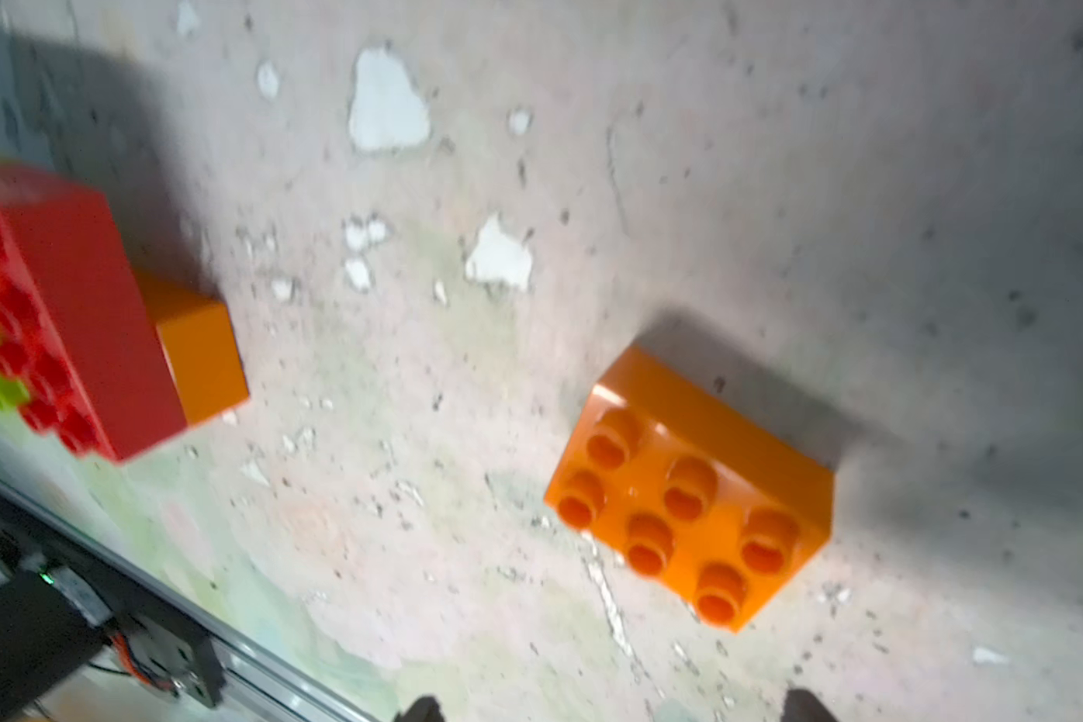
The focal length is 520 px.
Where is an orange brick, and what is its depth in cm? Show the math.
Pixel: (678, 482)
Edges: (577, 424), (800, 567)
Span in pixels = √((800 - 577)² + (567 - 424)²) = 265 px
Physical span ≈ 4.5 cm
Distance from the camera = focal length · physical span / span in pixels = 520 · 4.5 / 265 = 8.8 cm
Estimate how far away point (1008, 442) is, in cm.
8.9
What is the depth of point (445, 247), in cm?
11.7
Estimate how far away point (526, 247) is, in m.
0.109
